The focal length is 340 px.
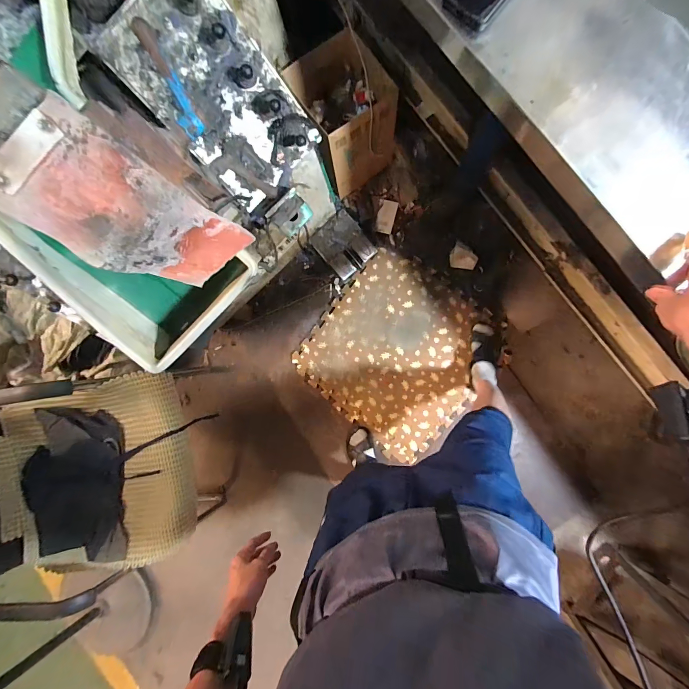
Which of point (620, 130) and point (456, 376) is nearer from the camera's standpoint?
point (620, 130)

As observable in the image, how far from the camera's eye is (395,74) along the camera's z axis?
1.076 meters

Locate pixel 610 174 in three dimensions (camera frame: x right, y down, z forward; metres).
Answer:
(0.383, -0.246, 0.495)

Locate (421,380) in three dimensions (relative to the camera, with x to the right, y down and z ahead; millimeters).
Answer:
(288, 134, 1281)

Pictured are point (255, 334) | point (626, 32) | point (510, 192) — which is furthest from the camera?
point (255, 334)

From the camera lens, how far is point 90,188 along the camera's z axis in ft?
1.073

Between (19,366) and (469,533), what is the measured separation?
9.089ft

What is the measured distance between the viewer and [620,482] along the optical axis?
1.167 meters

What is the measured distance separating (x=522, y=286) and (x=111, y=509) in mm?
1521

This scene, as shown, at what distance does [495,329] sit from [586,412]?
45.7cm

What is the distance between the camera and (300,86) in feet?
3.305

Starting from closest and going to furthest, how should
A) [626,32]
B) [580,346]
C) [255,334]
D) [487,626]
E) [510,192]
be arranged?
[487,626]
[626,32]
[510,192]
[580,346]
[255,334]

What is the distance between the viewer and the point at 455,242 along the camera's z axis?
1256 mm

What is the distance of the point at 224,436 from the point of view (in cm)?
145.9

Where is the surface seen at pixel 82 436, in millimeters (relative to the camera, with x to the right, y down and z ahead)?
(-825, 291, 1080)

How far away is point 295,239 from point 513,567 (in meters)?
1.087

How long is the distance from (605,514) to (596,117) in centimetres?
126.2

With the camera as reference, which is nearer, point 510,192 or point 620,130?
point 620,130

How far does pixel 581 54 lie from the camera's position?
485 millimetres

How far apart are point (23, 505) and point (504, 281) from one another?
1800mm

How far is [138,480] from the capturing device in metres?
0.996

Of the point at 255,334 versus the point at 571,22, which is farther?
the point at 255,334

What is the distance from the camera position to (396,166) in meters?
1.262
